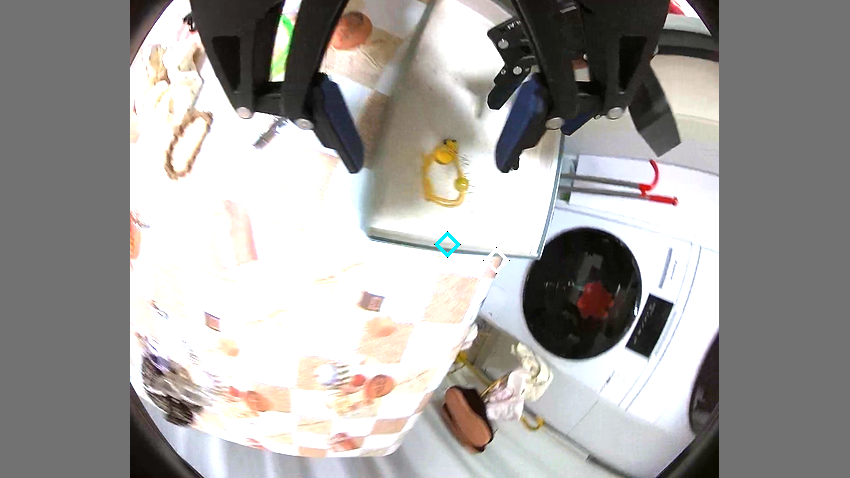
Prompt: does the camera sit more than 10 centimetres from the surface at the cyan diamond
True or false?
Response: true

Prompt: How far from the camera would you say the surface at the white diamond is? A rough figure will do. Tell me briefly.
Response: 28 centimetres.

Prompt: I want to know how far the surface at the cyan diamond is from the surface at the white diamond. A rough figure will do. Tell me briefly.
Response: Straight line: 10 centimetres.

